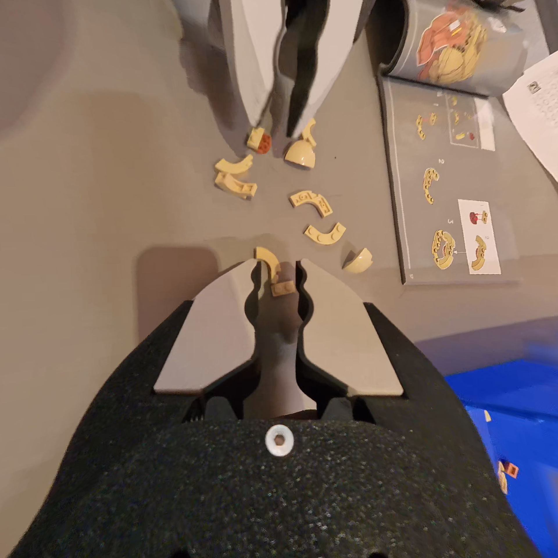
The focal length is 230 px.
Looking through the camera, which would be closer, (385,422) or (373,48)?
(385,422)

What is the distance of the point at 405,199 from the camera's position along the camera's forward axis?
0.637 ft

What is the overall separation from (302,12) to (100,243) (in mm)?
179

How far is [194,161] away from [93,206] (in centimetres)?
6.8

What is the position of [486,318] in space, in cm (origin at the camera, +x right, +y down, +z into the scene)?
(17.5, 3.3, 19.8)

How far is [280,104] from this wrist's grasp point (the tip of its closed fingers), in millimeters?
131

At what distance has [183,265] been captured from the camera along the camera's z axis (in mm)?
147

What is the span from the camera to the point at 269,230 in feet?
0.540

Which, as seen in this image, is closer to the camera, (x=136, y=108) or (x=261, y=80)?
(x=261, y=80)

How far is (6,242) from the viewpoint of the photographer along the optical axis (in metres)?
0.127

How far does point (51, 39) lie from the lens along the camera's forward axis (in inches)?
5.83

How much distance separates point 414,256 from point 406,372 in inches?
5.70

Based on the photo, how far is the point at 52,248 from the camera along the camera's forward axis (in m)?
0.132

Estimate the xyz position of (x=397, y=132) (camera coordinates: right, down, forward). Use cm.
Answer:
(10.1, -12.6, 20.1)

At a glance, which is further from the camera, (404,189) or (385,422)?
(404,189)

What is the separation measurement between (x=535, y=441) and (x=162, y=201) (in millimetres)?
333

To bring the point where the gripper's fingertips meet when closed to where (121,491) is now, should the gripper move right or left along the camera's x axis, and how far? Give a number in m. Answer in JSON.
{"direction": "left", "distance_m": 0.028}

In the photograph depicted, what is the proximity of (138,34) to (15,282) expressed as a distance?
18.1 centimetres

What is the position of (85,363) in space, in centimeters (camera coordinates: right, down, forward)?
(-10.5, 4.6, 12.8)

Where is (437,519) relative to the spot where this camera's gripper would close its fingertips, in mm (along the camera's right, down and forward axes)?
(27, 51, -104)

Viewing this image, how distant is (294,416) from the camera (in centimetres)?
14.9

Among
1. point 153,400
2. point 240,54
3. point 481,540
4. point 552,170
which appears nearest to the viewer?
point 481,540

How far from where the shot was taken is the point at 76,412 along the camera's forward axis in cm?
12.3

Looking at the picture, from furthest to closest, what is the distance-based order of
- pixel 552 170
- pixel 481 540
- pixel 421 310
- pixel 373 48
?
pixel 552 170
pixel 373 48
pixel 421 310
pixel 481 540

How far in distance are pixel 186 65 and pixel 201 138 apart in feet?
0.185

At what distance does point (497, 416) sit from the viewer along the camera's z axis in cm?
18.2

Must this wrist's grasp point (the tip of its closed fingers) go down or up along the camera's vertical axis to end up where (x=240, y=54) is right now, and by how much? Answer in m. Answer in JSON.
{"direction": "up", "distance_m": 0.095}
